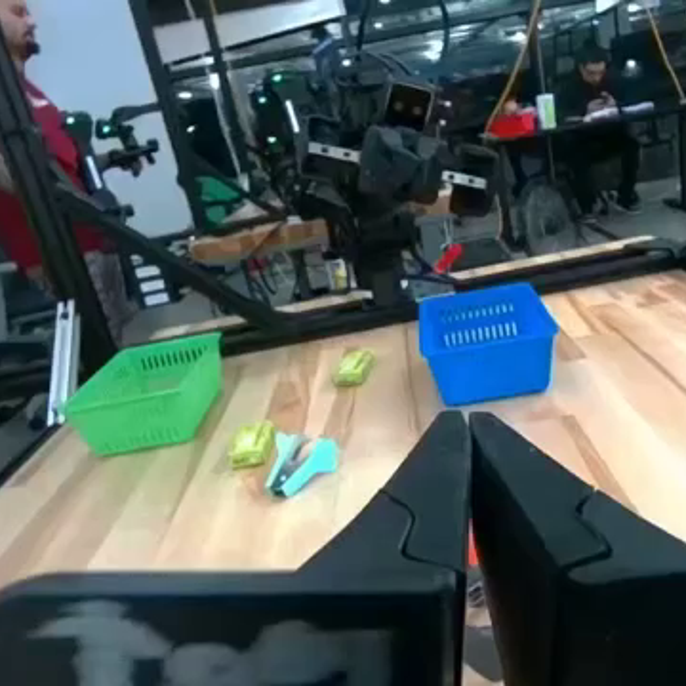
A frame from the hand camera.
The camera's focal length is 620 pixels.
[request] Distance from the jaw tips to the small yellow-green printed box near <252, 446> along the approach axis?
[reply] The small yellow-green printed box near <252, 446> is 13.6 inches ahead.
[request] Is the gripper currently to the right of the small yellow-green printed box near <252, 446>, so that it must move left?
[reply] Yes.
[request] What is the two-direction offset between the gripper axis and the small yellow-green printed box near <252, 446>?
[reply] To line the gripper up with the small yellow-green printed box near <252, 446> in its own frame, it should move 5.8 inches to the left and 7.9 inches down.
